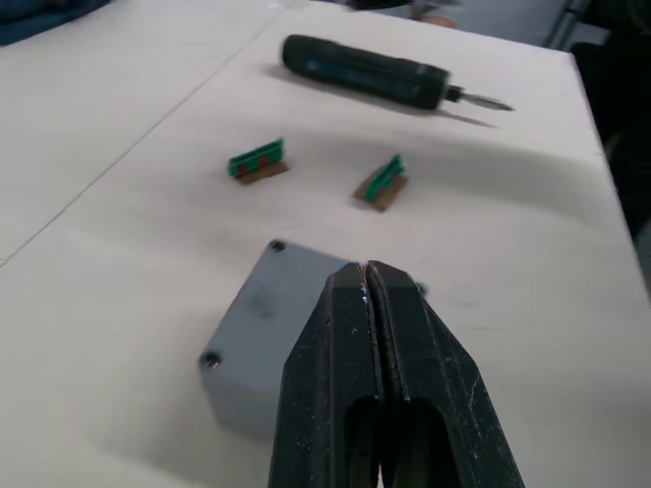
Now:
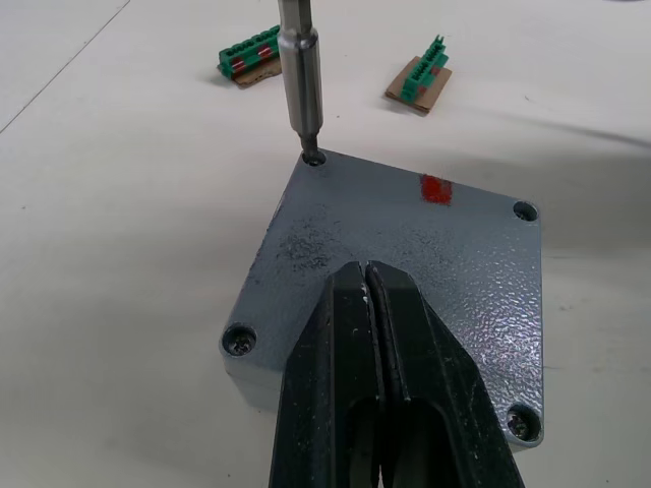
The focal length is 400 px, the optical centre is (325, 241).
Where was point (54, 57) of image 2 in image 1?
[106, 155]
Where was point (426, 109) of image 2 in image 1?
[383, 208]
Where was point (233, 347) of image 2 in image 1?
[208, 365]
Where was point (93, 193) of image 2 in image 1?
[123, 259]
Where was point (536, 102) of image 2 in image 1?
[473, 206]
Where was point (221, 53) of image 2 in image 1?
[230, 160]
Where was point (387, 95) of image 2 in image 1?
[354, 195]
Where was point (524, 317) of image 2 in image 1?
hidden
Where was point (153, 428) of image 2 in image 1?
[147, 433]
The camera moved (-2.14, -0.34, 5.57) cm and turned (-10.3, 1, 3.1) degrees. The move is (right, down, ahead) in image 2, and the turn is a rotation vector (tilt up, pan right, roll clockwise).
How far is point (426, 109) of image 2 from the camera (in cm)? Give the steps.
Same point in image 1: (383, 208)
Lens distortion: small
With the camera's turn undone = (383, 208) rotated by (10.3, -1, -3.1) degrees = (374, 131)
Disparity in x = 374 − 426 = -52 px
Pixels from centre = 374 − 325 = 49 px
Depth = (focal length × move right − pixels from centre × move ahead) ÷ disparity = (400 × (-2.14) − 49 × 5.57) ÷ (-52) = (-856 − 272.93) ÷ (-52) = -1128.93 ÷ (-52) = 21.7 cm
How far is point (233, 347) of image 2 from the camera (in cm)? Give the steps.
Same point in image 1: (208, 365)
Lens distortion: small
With the camera's turn undone = (208, 365) rotated by (10.3, -1, -3.1) degrees = (210, 296)
Disparity in y = 296 − 347 = -51 px
Pixels from centre = 296 − 241 = 55 px
Depth = (focal length × move down − pixels from centre × move ahead) ÷ disparity = (400 × (-0.34) − 55 × 5.57) ÷ (-51) = (-136 − 306.35) ÷ (-51) = -442.35 ÷ (-51) = 8.7 cm
